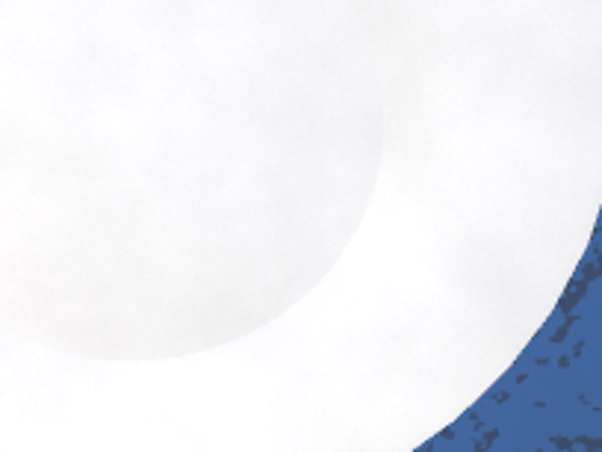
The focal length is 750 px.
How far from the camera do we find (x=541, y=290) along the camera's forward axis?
0.199 m

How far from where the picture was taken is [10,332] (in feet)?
0.636

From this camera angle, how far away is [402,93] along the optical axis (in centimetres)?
18.5

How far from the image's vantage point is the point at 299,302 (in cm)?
20.7

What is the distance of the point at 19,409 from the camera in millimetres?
198
